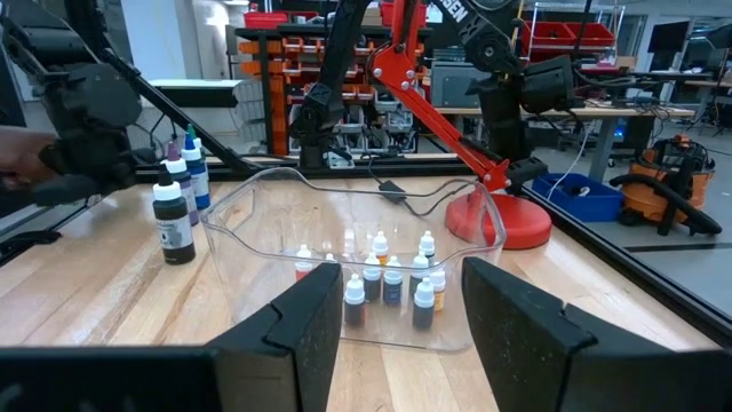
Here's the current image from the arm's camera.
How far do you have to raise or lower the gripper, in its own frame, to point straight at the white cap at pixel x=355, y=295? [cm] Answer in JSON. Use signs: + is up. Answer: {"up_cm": -11.7}
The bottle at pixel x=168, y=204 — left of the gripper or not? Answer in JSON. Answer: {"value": true}
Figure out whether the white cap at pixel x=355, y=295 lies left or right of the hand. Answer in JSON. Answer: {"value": "left"}
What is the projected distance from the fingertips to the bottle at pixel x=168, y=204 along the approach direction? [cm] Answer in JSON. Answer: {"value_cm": 29.6}
